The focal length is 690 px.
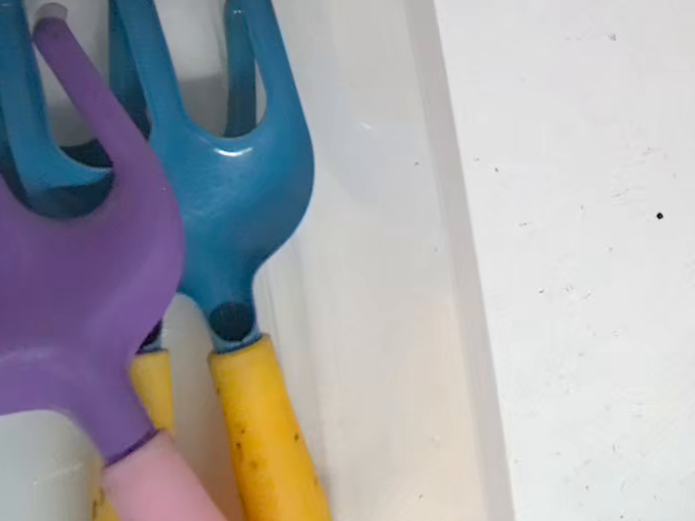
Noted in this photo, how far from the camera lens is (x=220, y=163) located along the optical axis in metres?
0.20

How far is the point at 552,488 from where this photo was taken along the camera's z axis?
280 mm

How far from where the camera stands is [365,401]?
25.1 centimetres

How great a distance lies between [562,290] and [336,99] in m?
0.12

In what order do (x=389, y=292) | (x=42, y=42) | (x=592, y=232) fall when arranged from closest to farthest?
(x=42, y=42) → (x=389, y=292) → (x=592, y=232)

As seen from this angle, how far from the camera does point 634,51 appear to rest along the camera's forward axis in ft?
0.98

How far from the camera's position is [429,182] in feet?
0.85

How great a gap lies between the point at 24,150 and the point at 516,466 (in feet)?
0.63

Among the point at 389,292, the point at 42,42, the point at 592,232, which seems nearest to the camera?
the point at 42,42

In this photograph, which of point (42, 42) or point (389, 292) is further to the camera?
point (389, 292)

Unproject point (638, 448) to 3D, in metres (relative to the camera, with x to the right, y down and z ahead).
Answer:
(0.132, 0.080, 0.297)

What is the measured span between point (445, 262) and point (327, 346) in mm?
52

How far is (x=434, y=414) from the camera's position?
261 mm

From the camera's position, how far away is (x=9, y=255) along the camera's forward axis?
0.589ft

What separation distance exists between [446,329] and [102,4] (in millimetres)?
148

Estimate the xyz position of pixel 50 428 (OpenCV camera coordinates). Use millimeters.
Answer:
(-74, 41, 219)

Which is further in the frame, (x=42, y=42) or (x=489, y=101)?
(x=489, y=101)

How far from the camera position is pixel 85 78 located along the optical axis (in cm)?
19.7

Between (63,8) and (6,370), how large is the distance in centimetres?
9.6

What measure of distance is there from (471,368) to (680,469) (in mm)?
128

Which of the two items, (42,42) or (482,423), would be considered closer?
(42,42)

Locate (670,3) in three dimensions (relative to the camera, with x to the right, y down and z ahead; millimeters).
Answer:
(159, -119, 307)

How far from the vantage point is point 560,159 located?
282 millimetres
